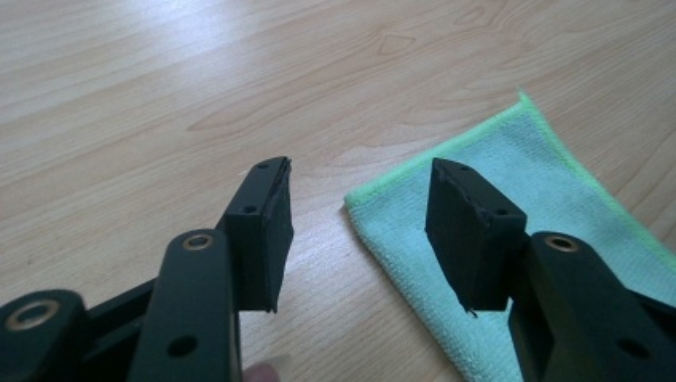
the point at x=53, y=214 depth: 5.9 inches.
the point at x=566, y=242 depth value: 2.7 inches.
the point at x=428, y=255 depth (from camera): 6.0 inches.
